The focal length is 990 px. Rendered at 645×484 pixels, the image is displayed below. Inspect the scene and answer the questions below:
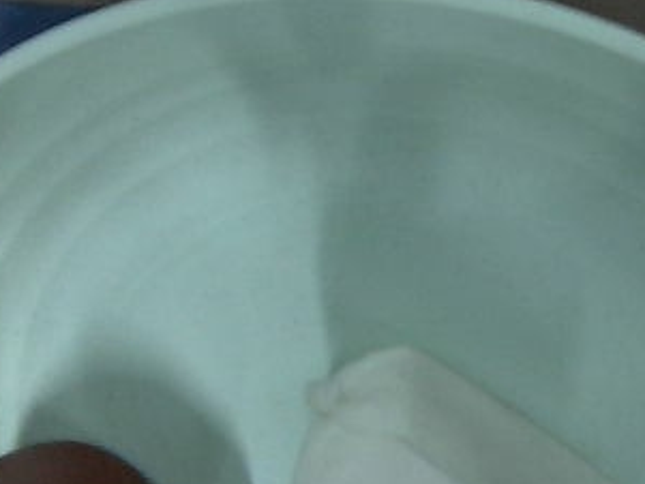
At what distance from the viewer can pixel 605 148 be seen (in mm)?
154

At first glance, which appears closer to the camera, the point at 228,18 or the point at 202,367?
the point at 228,18

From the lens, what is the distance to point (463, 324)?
17.5 cm

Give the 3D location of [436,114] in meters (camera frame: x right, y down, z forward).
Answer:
(0.018, -0.020, 0.157)

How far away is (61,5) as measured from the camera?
171 mm

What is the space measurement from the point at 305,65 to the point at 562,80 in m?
0.040

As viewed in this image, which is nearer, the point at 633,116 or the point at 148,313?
the point at 633,116

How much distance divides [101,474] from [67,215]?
0.051m

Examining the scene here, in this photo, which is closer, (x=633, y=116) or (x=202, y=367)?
(x=633, y=116)

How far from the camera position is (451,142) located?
0.525 ft

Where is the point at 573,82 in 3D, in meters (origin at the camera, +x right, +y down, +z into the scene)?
(0.038, -0.024, 0.146)

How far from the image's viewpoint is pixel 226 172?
0.559 feet

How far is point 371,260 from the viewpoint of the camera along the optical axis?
0.567ft

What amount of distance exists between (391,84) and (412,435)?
6.4cm

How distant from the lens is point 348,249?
0.173 m

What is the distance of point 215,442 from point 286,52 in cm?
8.1

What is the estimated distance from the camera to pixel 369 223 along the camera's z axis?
170 millimetres

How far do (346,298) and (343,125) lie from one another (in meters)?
0.033

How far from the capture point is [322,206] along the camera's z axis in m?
0.170

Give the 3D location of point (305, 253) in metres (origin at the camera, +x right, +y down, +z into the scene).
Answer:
(-0.003, 0.002, 0.175)

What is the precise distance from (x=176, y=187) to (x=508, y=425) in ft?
0.238
